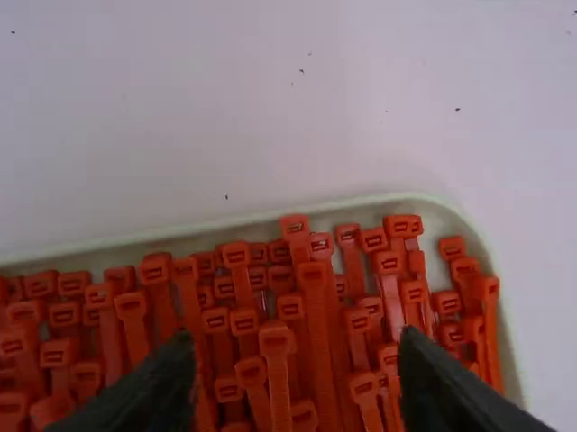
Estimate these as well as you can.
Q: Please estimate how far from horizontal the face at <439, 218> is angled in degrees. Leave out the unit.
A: 28
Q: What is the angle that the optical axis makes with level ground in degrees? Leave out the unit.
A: 79
